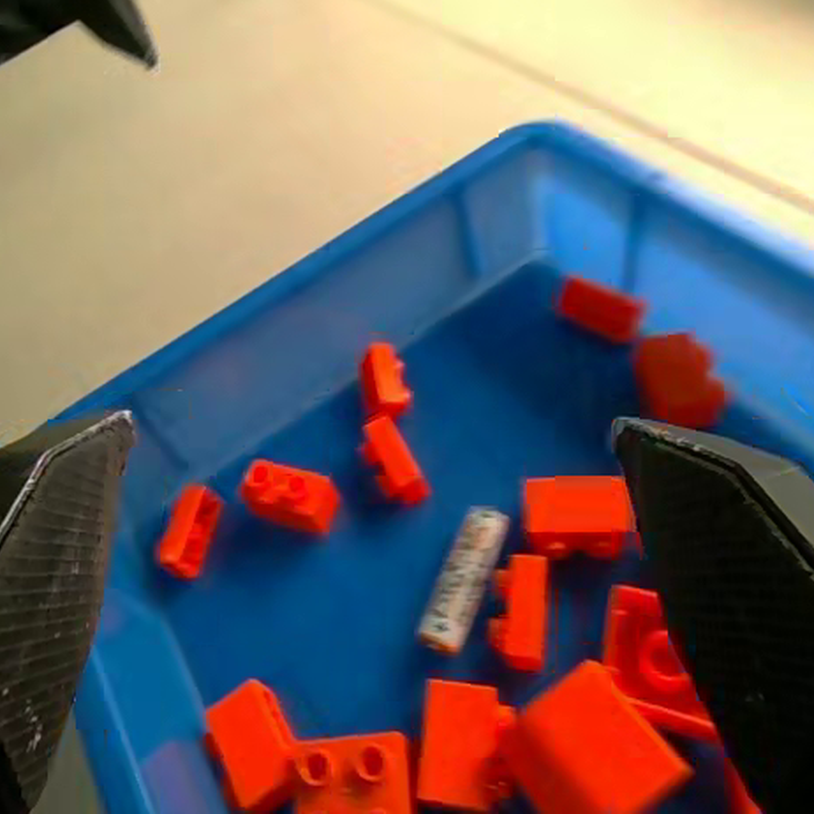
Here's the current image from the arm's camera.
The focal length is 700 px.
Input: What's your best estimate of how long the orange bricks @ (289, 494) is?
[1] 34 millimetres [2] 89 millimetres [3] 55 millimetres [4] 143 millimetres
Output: [1] 34 millimetres
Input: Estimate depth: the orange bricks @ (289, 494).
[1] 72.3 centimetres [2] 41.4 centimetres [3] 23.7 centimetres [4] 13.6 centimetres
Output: [3] 23.7 centimetres
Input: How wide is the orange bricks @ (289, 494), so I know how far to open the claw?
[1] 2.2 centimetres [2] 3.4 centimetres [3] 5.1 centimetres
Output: [1] 2.2 centimetres
